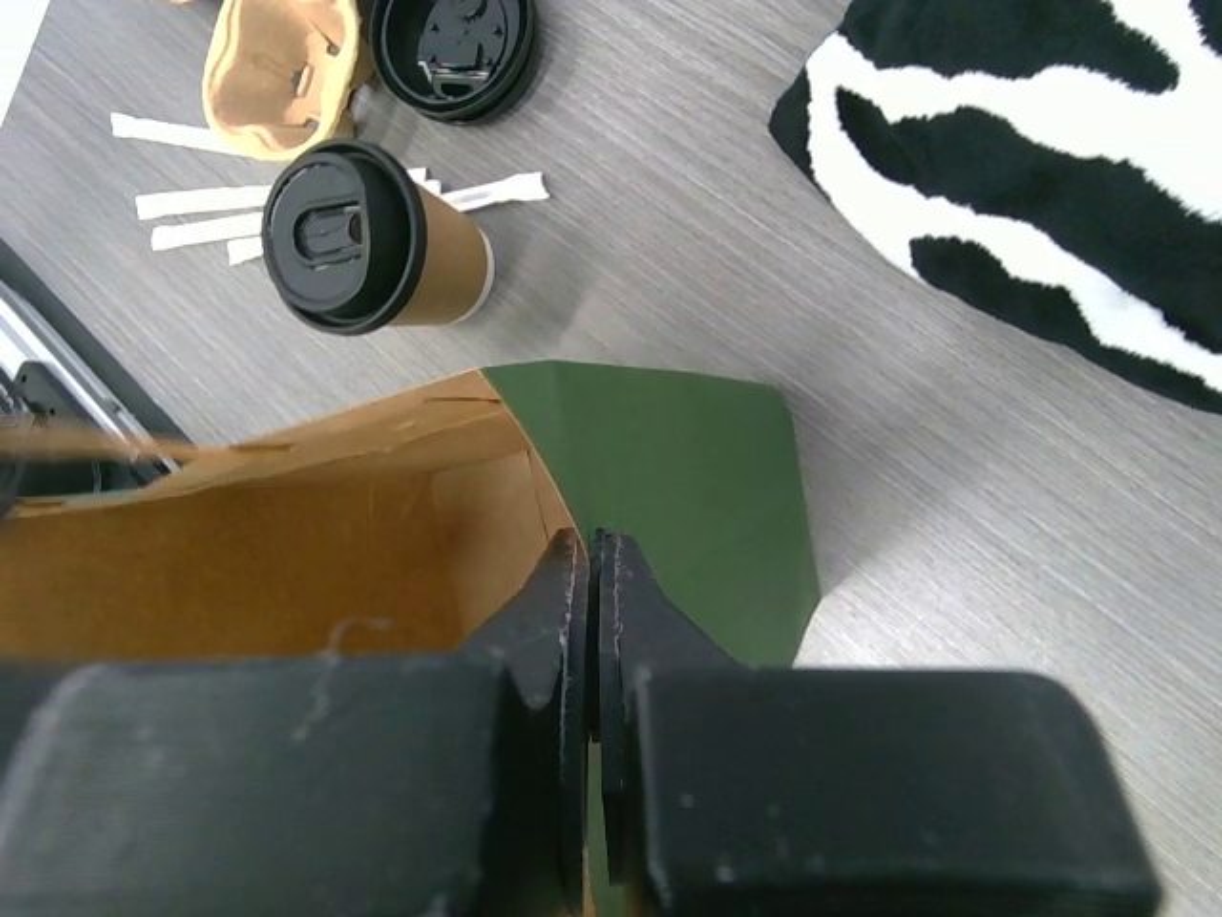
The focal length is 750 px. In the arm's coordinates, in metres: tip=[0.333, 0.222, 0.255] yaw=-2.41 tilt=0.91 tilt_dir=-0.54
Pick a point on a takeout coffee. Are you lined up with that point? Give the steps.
Takeout coffee: pixel (373, 239)
Going straight down, the gripper lands at: (778, 485)
Offset right in the image ~ -0.158 m
Offset up in the image ~ 0.108 m
Image right, in the arm's axes = (cos(yaw), sin(yaw)) = (cos(-2.41), sin(-2.41)) = (-0.744, -0.668)
Image up, in the arm's axes = (-sin(yaw), cos(yaw)) = (0.668, -0.744)
Move = offset right * image right + offset up * image up = -0.158 * (-0.744, -0.668) + 0.108 * (0.668, -0.744) = (0.190, 0.025) m
Goal = tip + move = (0.333, 0.222) + (0.190, 0.025) = (0.523, 0.247) m
Distance to move = sqrt(0.190**2 + 0.025**2) = 0.192 m
Lined up (within 0.02 m)? 0.192 >= 0.02, so no
